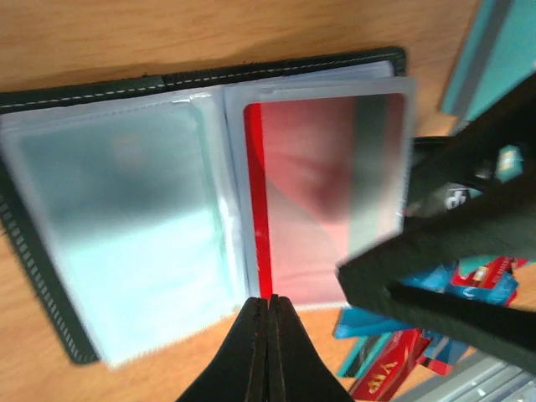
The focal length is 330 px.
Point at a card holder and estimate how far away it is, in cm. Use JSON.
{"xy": [126, 202], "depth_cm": 11.0}
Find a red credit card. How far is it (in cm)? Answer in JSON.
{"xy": [318, 193], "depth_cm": 11.9}
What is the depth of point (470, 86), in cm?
15.8
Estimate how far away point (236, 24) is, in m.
0.108
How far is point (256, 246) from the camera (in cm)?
12.8
